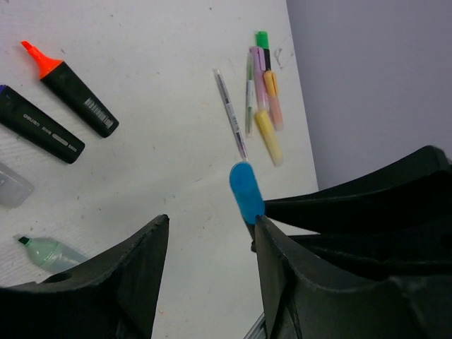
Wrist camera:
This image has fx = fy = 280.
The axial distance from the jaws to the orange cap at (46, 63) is 0.14 m.
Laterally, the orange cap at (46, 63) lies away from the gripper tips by 0.15 m left.
